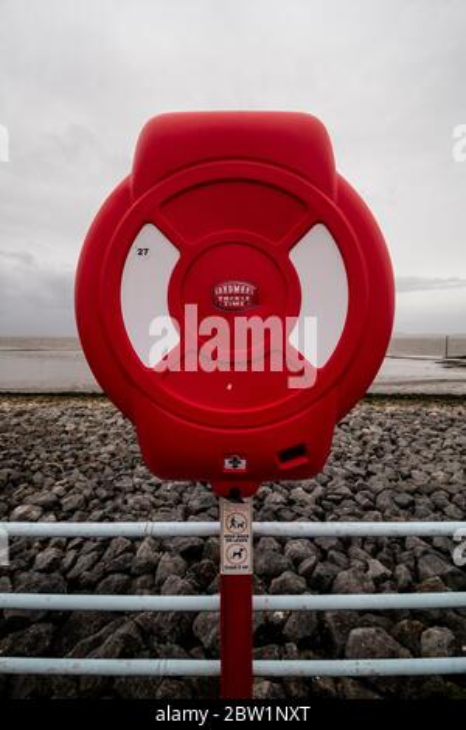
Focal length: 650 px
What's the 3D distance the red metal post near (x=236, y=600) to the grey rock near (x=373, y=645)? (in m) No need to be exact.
1.20

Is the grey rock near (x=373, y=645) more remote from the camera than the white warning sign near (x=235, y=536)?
yes

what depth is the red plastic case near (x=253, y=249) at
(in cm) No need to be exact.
146

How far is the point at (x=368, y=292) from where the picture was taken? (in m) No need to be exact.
1.46

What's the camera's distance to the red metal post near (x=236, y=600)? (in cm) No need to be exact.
164

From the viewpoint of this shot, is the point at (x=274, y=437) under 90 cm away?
no

